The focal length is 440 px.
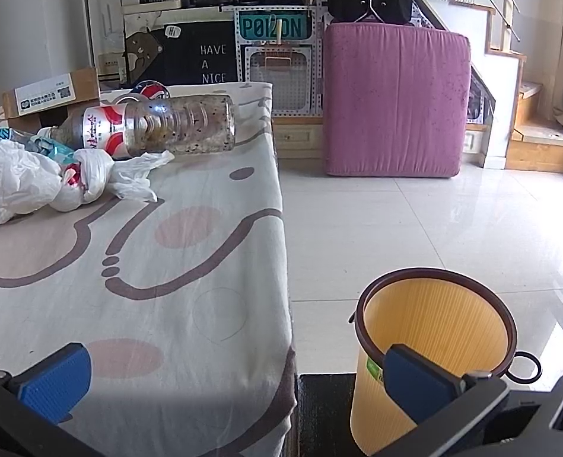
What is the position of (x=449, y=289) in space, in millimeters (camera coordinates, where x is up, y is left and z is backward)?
(-99, -281, -700)

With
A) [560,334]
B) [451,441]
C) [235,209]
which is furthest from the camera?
[560,334]

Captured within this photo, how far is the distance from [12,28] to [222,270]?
244.1 centimetres

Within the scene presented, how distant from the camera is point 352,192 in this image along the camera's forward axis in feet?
6.886

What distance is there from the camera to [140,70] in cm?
221.1

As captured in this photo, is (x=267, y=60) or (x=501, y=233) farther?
(x=267, y=60)

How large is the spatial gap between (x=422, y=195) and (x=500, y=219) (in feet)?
1.320

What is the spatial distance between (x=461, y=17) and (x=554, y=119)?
1193 mm

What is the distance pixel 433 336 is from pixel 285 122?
174.0 cm

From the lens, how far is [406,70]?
1966 millimetres

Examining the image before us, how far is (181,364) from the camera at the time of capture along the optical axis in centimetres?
21.4

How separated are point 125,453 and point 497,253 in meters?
1.761

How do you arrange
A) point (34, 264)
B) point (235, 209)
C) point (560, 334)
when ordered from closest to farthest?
point (34, 264) < point (235, 209) < point (560, 334)

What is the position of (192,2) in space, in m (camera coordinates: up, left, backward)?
(1.194, 0.439, -2.079)

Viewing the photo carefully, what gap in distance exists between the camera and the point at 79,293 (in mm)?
262

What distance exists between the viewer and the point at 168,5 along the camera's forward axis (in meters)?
2.041

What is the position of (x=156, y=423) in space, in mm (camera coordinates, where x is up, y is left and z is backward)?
(-100, 62, -205)

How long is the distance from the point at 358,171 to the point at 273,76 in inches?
25.19

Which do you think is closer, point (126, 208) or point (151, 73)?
point (126, 208)

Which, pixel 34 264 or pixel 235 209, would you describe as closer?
pixel 34 264

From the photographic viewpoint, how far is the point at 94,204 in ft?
1.217

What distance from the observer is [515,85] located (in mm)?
2181

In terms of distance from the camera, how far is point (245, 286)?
0.269 m
